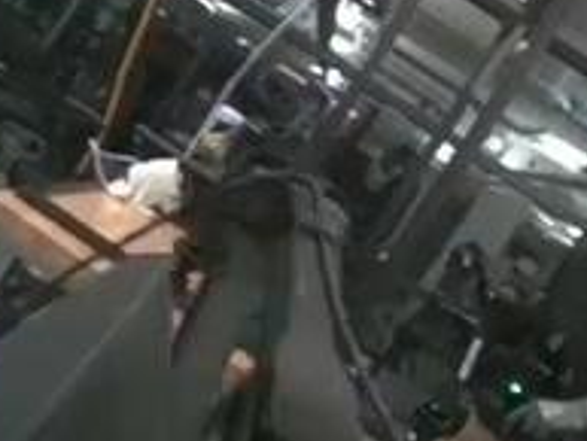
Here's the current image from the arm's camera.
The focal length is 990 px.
Can you measure the spot at <229, 220> to the spot at <44, 126>?
A) 3.99 m
B) 2.17 m
=> A)
Can you measure the spot at <211, 4> to the spot at <47, 126>?
A) 1.02 m
B) 0.60 m
C) 0.35 m
D) 0.21 m
=> A)
Can you measure the spot at <567, 123> to the spot at <278, 59>?
A) 13.13 m
B) 6.36 m
C) 3.08 m
D) 1.49 m
=> D)
I want to know how far the spot at <47, 126> is from the camera.
A) 7.16 m
B) 4.55 m
=> B)
Could you estimate how far the spot at <278, 59> is from the camera?
A) 10.50 m
B) 15.39 m
C) 7.17 m
D) 4.89 m
=> D)
How far back from the lens is the spot at <229, 220>?
A) 0.74 m
B) 2.32 m
C) 1.31 m
D) 0.42 m
=> A)
Camera distance of the spot at <44, 126>?
A) 9.29 m
B) 4.55 m
=> B)
For this image, determine the depth of the spot at <299, 50>.
A) 4.89 m
B) 2.77 m
=> A)
